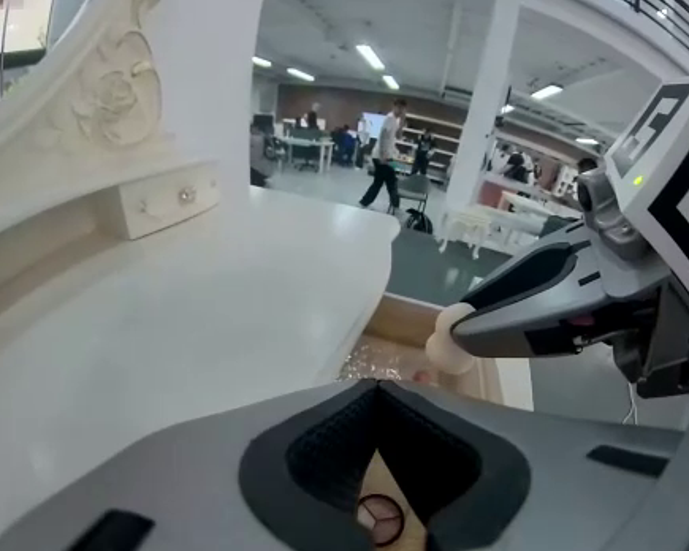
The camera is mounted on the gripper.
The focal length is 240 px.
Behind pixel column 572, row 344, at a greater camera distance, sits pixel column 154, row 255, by 15 centimeters.
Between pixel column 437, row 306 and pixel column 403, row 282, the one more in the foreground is pixel column 437, row 306.
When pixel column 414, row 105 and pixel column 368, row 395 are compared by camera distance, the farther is pixel column 414, row 105.
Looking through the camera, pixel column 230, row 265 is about 25 centimeters away.
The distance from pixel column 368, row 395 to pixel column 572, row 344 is 11 centimeters.
